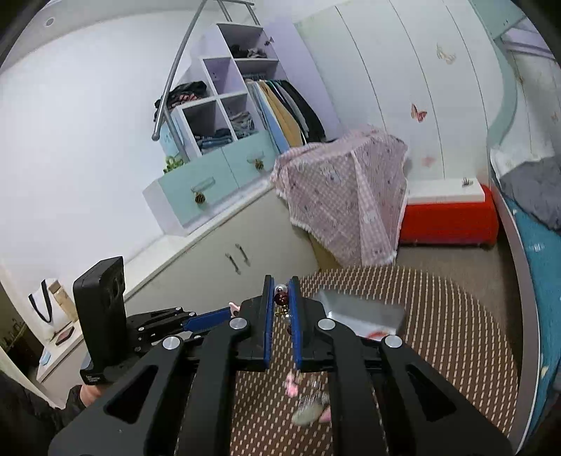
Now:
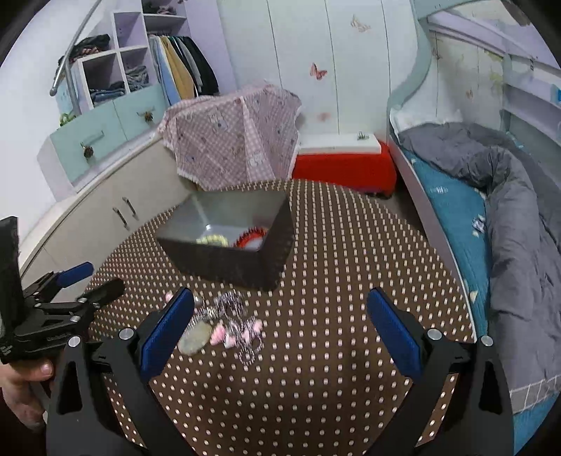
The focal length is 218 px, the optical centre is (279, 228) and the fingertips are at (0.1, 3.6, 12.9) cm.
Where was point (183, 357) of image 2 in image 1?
[293, 426]
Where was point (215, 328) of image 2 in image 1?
[325, 410]
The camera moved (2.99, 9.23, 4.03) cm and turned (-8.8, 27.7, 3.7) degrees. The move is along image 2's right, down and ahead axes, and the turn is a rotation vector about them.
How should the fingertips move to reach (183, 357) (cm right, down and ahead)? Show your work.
Same point in image 1: (293, 426)
Lens distortion: too large to triangulate
Estimated depth ≈ 17.7 cm
Right of the camera ≈ -9.7 cm
Down from the camera ≈ 13.0 cm
From the fingertips = (right, down, depth) − fingertips = (-9.7, 13.0, 17.7) − (0.1, 3.6, 12.9) = (-9.8, 9.4, 4.8) cm
Would closing now pinch that exact spot? no
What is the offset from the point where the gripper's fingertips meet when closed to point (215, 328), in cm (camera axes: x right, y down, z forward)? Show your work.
Same point in image 1: (325, 410)
Lens distortion: too large to triangulate
Estimated depth ≈ 19.6 cm
Right of the camera ≈ -6.4 cm
Down from the camera ≈ 10.1 cm
From the fingertips = (right, down, depth) − fingertips = (-6.4, 10.1, 19.6) − (0.1, 3.6, 12.9) = (-6.5, 6.5, 6.7) cm
Would closing now pinch that exact spot? no
